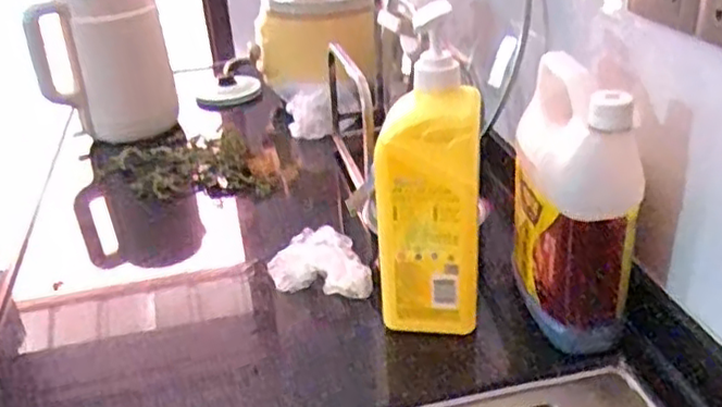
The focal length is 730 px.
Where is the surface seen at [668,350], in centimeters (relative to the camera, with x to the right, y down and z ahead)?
(25.1, 12.0, 59.3)

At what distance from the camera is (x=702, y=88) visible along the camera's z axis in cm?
51.7

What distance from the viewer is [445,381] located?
2.210 ft

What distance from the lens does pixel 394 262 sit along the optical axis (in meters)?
0.632

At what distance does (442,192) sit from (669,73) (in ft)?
0.631

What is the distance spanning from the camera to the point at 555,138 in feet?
1.934

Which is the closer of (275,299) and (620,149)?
(620,149)

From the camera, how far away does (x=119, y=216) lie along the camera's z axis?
1127 millimetres

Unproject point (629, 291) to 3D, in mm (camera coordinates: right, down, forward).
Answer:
(217, 71, 589)

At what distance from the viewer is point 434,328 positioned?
2.129ft

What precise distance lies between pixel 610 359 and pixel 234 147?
1.934ft

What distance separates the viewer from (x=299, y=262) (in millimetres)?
709

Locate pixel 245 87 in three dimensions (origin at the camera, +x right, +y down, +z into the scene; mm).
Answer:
(-199, -199, 1245)

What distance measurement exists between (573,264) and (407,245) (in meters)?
0.137

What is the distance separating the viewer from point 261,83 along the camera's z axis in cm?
124.4

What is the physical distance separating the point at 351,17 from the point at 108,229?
20.56 inches

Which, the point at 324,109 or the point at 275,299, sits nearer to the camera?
the point at 275,299

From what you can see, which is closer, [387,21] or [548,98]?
[548,98]

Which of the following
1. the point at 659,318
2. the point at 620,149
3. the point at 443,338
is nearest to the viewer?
the point at 620,149

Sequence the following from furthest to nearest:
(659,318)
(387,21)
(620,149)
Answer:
(387,21) > (659,318) > (620,149)

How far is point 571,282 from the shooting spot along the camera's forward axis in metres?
0.593

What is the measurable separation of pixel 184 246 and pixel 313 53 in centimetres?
39.1

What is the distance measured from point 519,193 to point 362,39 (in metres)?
0.702
